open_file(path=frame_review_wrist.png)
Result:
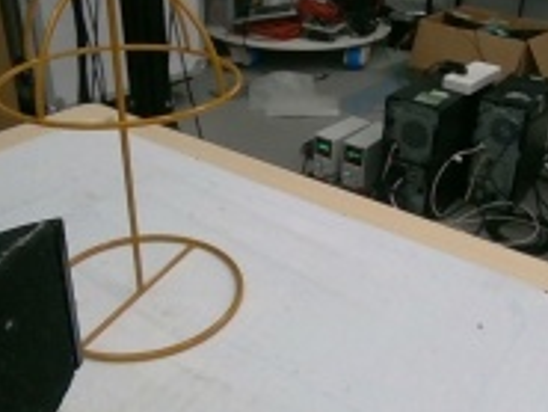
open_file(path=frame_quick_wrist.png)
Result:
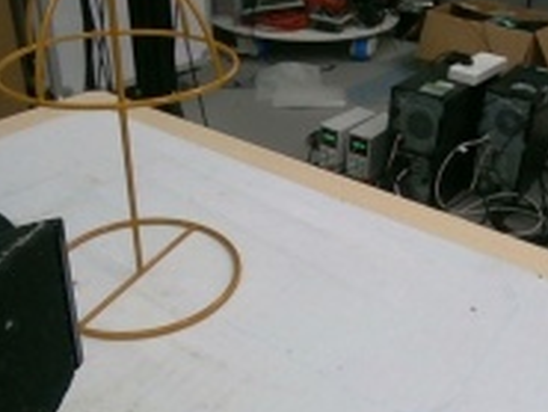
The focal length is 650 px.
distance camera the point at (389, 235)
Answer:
It's about 2 feet away.
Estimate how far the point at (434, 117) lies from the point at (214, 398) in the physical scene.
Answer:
Approximately 5 feet.
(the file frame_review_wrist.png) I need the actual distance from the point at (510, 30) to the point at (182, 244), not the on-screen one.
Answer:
About 8 feet apart.
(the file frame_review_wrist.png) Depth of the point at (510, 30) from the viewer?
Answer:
It's about 9 feet away.
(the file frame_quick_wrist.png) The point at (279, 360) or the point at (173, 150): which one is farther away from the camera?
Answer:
I think the point at (173, 150).
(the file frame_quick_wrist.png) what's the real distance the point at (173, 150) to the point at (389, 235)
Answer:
1 foot or so.
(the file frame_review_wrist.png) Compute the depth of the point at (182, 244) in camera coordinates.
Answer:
It's 2 feet away.
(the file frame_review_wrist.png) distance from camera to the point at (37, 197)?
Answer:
It's 2 feet away.
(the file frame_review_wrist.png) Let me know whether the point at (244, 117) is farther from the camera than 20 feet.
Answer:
No
